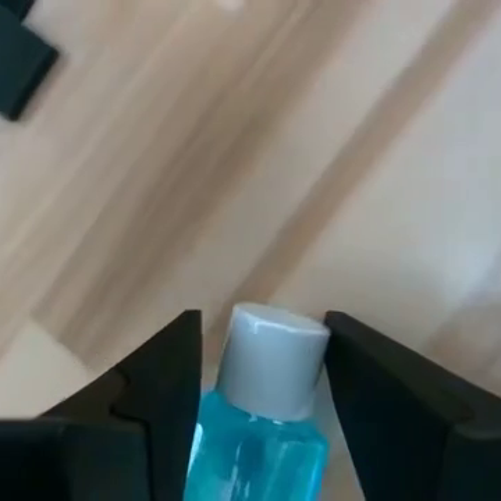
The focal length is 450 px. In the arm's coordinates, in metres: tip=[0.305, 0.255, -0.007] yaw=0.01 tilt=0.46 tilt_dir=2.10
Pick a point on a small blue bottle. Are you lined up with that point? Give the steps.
Small blue bottle: at (262, 419)
Where the gripper would land: (265, 328)
Error right in the picture ≈ 0.001 m
Error up in the picture ≈ -0.017 m
Picture right, in the arm's axes = (cos(yaw), sin(yaw)) = (cos(0.01), sin(0.01)) = (1.000, 0.010)
Picture up, in the arm's axes = (-sin(yaw), cos(yaw)) = (-0.010, 1.000)
Move = error right × picture right + error up × picture up = 0.001 × (1.000, 0.010) + (-0.017) × (-0.010, 1.000) = (0.001, -0.017) m
Goal = tip + move = (0.305, 0.255) + (0.001, -0.017) = (0.306, 0.238) m
Distance to move = √(0.001² + (-0.017)²) = 0.017 m
Lined up (within 0.02 m)? 0.017 < 0.02, so yes
